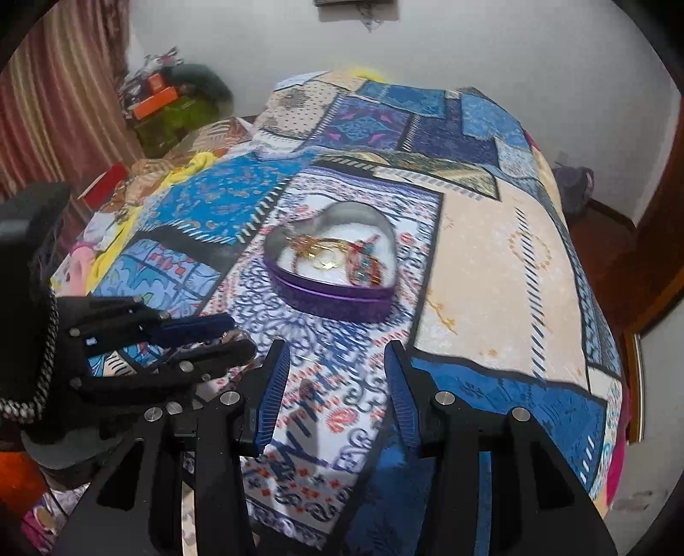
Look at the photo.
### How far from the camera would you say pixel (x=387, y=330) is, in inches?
6.9

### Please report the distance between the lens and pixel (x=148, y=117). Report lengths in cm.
105.9

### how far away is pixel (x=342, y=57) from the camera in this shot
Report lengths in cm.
104.2

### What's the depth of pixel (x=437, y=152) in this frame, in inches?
18.0

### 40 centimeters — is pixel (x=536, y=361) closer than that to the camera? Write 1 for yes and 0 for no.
1

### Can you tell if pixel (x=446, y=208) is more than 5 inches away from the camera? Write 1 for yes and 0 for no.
1

